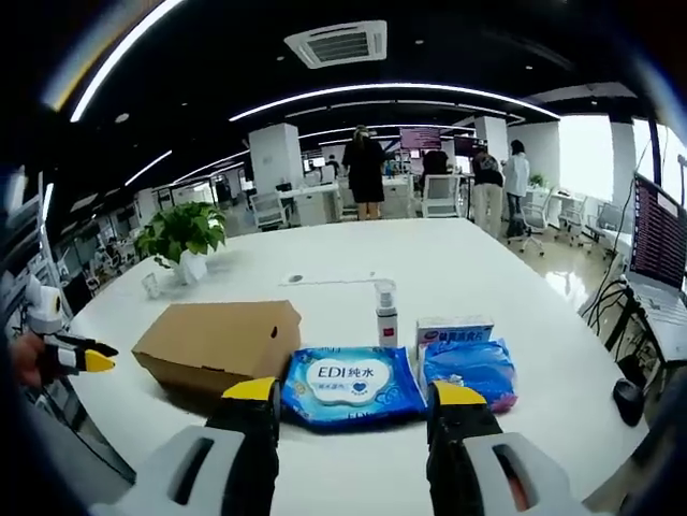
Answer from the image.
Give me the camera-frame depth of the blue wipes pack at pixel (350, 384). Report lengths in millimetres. Approximately 268mm
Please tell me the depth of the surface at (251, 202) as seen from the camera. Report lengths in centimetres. Approximately 304.7cm
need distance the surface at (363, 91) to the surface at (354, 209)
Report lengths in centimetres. Approximately 307.1cm
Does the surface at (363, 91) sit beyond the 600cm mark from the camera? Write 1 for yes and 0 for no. 0
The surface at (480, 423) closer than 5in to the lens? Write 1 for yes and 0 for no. 1
